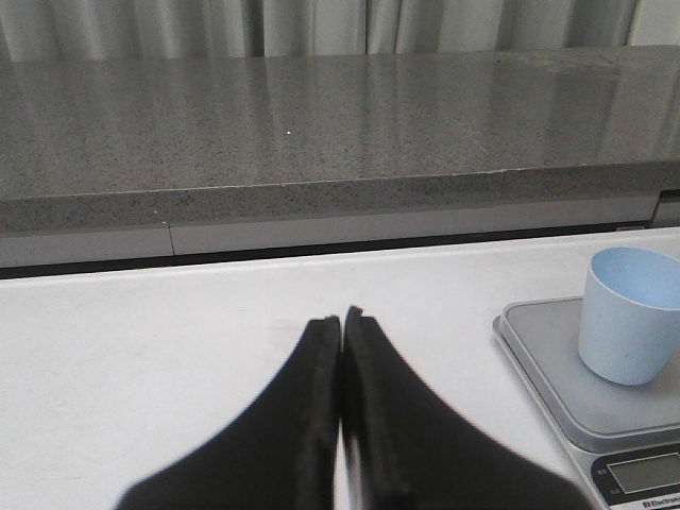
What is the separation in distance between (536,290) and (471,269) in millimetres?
71

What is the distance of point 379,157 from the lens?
0.62 metres

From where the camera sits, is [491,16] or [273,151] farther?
[491,16]

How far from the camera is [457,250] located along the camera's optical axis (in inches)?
24.35

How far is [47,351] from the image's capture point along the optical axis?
0.47m

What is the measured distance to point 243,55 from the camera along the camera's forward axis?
108.3cm

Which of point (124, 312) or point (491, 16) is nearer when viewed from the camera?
point (124, 312)

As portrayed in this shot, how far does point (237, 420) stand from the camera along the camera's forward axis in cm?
7.6

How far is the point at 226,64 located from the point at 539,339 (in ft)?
2.73

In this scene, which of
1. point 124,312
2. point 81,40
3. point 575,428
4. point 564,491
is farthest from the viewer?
point 81,40

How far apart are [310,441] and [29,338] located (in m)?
0.51

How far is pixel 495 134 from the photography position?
0.69m

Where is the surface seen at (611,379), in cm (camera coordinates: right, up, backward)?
(20.2, -11.1, -39.2)

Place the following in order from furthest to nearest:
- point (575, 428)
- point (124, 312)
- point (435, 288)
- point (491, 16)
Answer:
point (491, 16), point (435, 288), point (124, 312), point (575, 428)

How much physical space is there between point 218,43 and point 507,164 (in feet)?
2.42

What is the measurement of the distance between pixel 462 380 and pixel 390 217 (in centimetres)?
21.8

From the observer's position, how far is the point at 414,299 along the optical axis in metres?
0.54

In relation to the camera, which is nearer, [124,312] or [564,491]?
[564,491]

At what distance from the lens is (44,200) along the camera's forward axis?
0.53 metres

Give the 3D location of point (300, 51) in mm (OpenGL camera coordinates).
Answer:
(-87, 386, -1121)

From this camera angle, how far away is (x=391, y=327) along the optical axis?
0.50 metres

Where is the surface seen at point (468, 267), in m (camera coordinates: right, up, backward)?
(0.143, -0.040, -0.588)

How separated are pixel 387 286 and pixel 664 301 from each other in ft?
0.84
